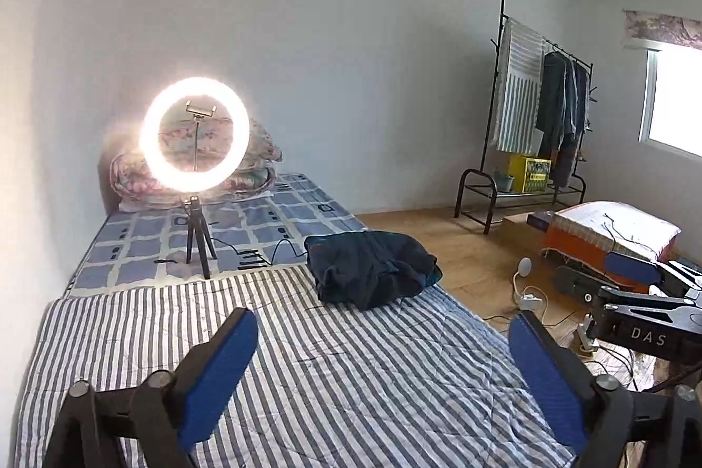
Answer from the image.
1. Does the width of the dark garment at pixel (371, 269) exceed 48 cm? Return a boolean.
false
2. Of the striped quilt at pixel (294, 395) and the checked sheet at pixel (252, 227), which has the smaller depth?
the striped quilt
